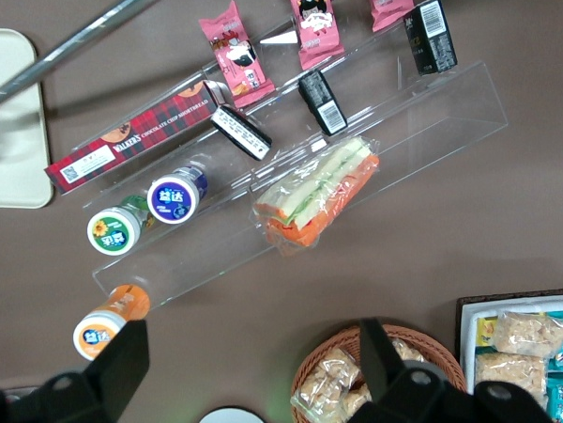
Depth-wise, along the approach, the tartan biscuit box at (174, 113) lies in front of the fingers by 30 cm.
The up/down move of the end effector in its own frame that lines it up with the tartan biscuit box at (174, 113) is 12 cm up.
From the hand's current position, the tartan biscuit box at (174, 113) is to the left.
